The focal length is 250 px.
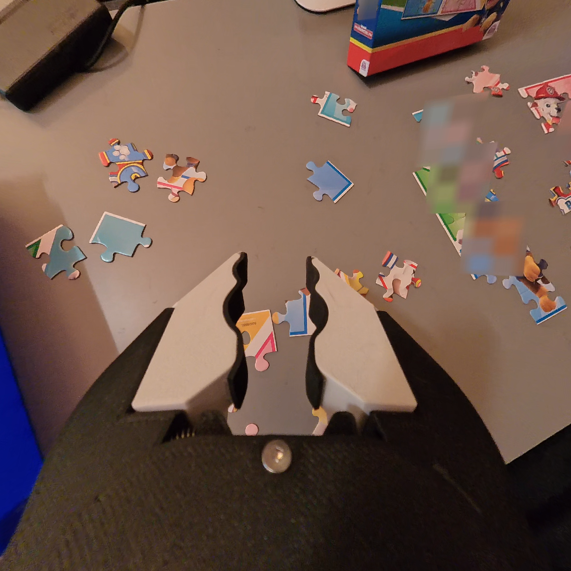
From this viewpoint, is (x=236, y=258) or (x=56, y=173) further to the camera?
(x=56, y=173)

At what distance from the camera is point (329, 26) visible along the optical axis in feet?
0.994

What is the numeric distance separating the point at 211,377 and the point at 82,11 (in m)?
0.371

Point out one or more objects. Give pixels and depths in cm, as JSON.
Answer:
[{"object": "puzzle box", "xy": [414, 30], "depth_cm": 26.0}]

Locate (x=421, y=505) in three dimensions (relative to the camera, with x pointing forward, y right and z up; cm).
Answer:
(4.5, 2.4, -3.8)

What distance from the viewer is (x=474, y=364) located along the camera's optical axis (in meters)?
0.248

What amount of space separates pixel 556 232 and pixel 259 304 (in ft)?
1.107

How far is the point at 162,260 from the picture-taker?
23.1 centimetres

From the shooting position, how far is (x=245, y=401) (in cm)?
21.8

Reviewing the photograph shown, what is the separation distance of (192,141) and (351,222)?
18.1cm

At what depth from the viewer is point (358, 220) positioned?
262mm

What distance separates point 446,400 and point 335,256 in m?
0.196

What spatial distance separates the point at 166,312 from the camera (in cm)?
9.3

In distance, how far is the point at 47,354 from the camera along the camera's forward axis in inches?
8.11

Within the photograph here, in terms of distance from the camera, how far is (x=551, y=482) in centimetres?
25.5

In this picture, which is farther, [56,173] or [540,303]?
[540,303]

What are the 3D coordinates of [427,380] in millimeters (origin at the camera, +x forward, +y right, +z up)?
(70, 39, -26)

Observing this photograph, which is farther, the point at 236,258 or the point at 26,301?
the point at 26,301
